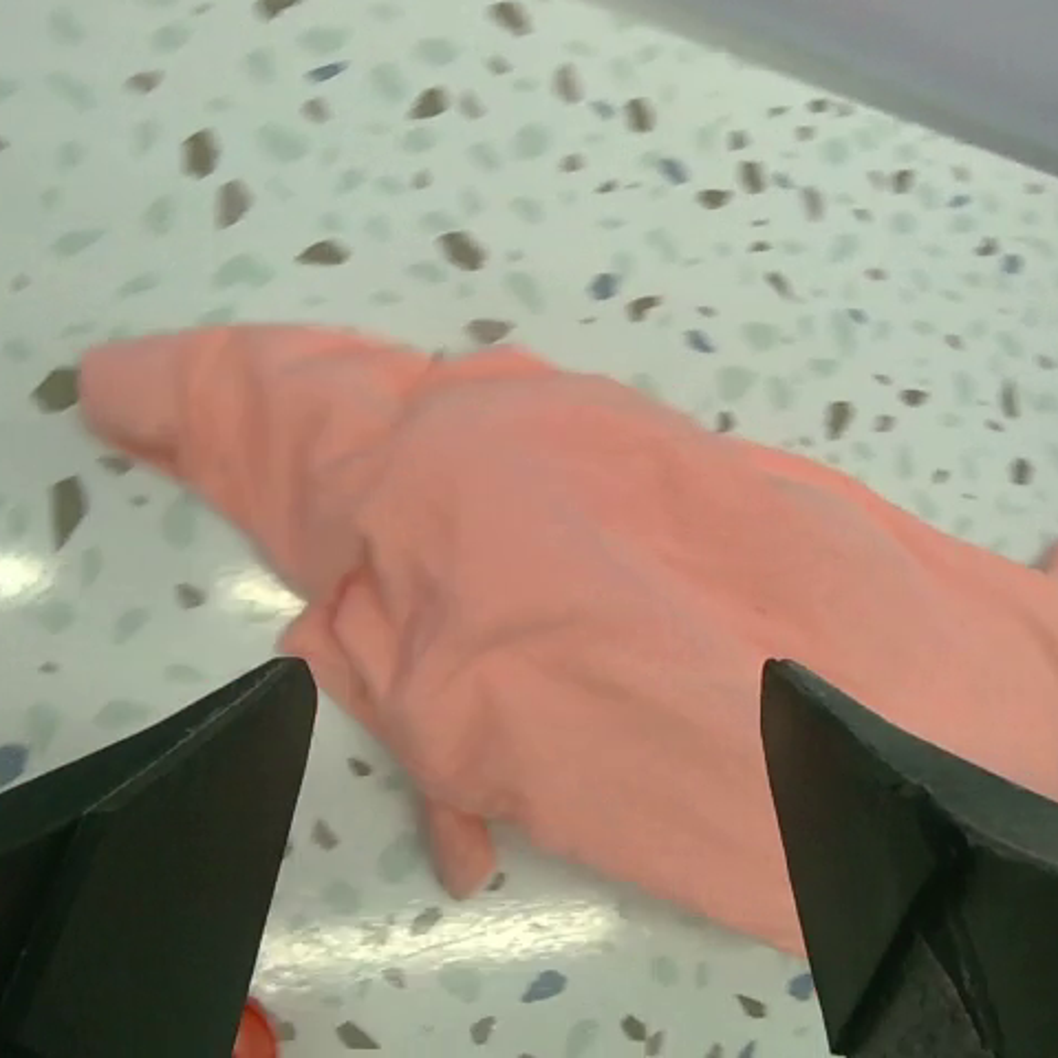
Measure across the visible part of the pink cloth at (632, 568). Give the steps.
Actual size ≈ 19.4 cm
Opposite edges: (585, 862), (659, 405)
Apparent size = sqrt((659 - 585)^2 + (862 - 405)^2) = 463 px
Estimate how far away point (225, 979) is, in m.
0.110
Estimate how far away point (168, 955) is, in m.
0.095
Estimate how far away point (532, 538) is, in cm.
32.3
